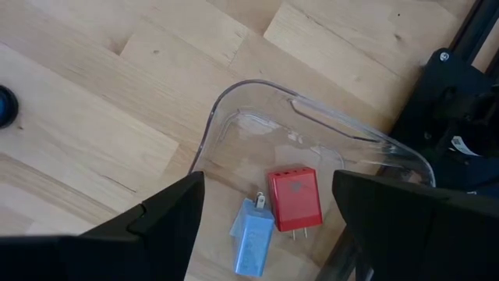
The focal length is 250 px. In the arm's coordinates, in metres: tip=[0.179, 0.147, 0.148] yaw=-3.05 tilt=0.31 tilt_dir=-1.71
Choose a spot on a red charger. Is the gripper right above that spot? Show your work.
Red charger: at (293, 190)
Where the gripper would land: (247, 147)
Gap right in the image ≈ 0.044 m
Gap up in the image ≈ -0.041 m
Image right, in the arm's axes = (cos(yaw), sin(yaw)) = (cos(-3.05), sin(-3.05)) = (-0.996, -0.091)
Image up, in the arm's axes = (-sin(yaw), cos(yaw)) = (0.091, -0.996)
Move = gap right * image right + gap up * image up = 0.044 * (-0.996, -0.091) + (-0.041) * (0.091, -0.996) = (-0.048, 0.037) m
Goal = tip + move = (0.179, 0.147) + (-0.048, 0.037) = (0.131, 0.184) m
Distance to move = sqrt((-0.048)^2 + 0.037^2) = 0.061 m
Lined up (within 0.02 m)? 0.061 >= 0.02, so no
